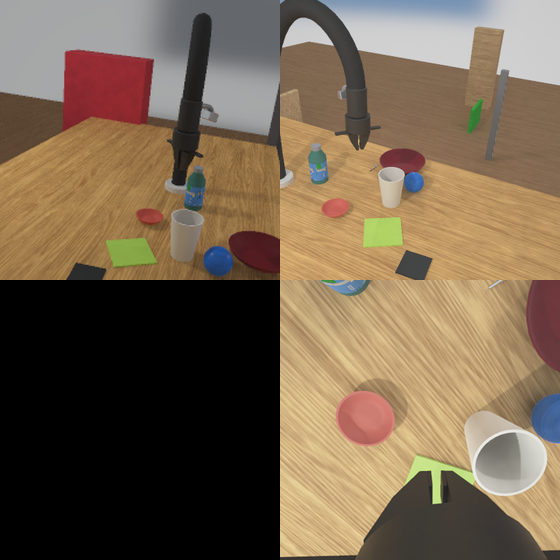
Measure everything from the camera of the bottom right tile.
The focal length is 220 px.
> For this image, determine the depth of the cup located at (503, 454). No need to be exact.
~30 centimetres
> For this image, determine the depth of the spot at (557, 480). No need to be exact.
~36 centimetres
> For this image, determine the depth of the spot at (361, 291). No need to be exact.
~27 centimetres
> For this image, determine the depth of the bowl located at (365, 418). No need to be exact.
~32 centimetres
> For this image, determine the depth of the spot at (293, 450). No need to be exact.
~34 centimetres
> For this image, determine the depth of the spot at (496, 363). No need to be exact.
~30 centimetres
